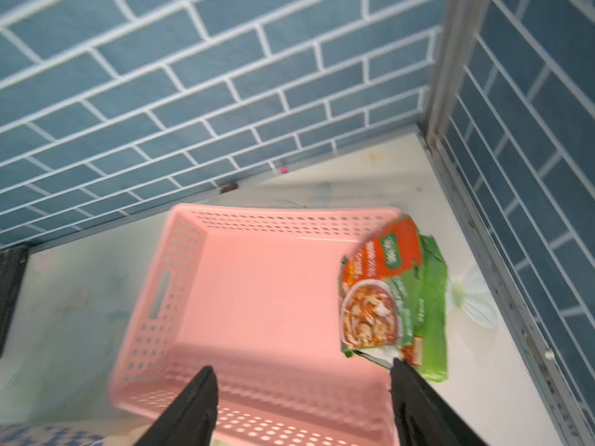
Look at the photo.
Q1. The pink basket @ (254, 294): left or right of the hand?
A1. left

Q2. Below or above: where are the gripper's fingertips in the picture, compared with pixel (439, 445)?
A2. above

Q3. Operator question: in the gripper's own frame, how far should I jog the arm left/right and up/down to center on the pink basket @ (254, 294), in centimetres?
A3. left 7.1 cm, down 17.1 cm

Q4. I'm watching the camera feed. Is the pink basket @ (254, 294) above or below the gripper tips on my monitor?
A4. above

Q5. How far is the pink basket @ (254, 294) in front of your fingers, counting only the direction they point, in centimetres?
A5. 24.9 cm

